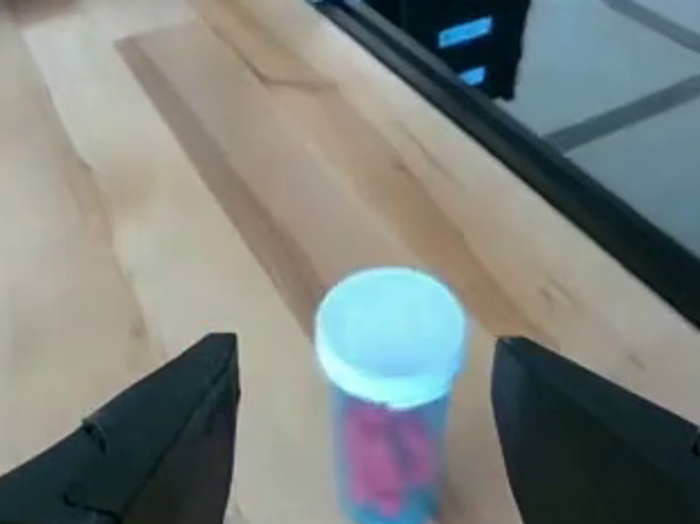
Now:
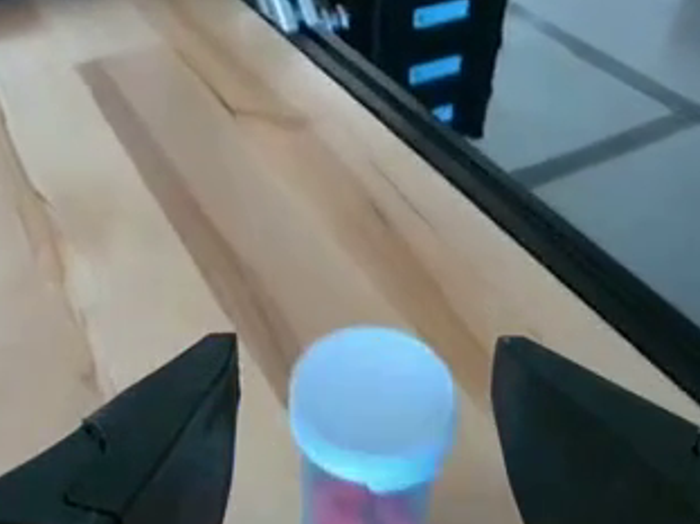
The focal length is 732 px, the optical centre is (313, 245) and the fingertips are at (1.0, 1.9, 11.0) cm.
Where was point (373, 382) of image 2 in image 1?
[392, 314]
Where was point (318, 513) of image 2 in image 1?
[346, 436]
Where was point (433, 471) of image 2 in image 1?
[448, 387]
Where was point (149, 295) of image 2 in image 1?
[190, 253]
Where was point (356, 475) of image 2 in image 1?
[377, 395]
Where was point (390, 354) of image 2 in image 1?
[408, 290]
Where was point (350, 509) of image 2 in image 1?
[375, 431]
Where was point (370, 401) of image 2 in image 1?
[387, 330]
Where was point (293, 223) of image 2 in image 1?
[324, 183]
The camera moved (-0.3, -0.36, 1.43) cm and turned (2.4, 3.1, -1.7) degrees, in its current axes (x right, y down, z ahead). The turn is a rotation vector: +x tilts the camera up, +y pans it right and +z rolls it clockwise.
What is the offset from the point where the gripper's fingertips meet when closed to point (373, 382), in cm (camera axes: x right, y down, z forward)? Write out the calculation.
In image 1: (392, 314)
Lens distortion: small
Corrected for the turn = (392, 314) rotated by (-2.4, -3.1, 1.7) degrees = (350, 346)
Parallax in y = 346 - 382 = -36 px
Pixels from centre = 346 - 245 = 101 px
Depth = (focal length · move down - pixels from centre · move ahead) / parallax = (732 · (-0.36) - 101 · 1.43) / (-36) = (-263.52 - 144.43) / (-36) = -407.95 / (-36) = 11.3 cm
Right of the camera = (x - centre x) · depth / focal length = (373 - 313) · 11.3 / 732 = 0.9 cm
Down from the camera = (y - centre y) · depth / focal length = (382 - 245) · 11.3 / 732 = 2.1 cm
Offset = (right, down, depth) - fingertips = (0.9, 2.1, 11.3) - (1.0, 1.9, 11.0) = (-0.1, 0.2, 0.3) cm
Between the fingers? yes
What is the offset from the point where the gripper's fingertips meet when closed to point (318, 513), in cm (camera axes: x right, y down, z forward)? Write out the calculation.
In image 1: (346, 436)
Lens distortion: small
Corrected for the turn = (346, 436) rotated by (-2.4, -3.1, 1.7) degrees = (300, 469)
Parallax in y = 469 - 513 = -44 px
Pixels from centre = 469 - 245 = 224 px
Depth = (focal length · move down - pixels from centre · move ahead) / parallax = (732 · (-0.36) - 224 · 1.43) / (-44) = (-263.52 - 320.32) / (-44) = -583.84 / (-44) = 13.3 cm
Right of the camera = (x - centre x) · depth / focal length = (318 - 313) · 13.3 / 732 = 0.1 cm
Down from the camera = (y - centre y) · depth / focal length = (513 - 245) · 13.3 / 732 = 4.9 cm
Offset = (right, down, depth) - fingertips = (0.1, 4.9, 13.3) - (1.0, 1.9, 11.0) = (-0.9, 3.0, 2.3) cm
Between the fingers? no
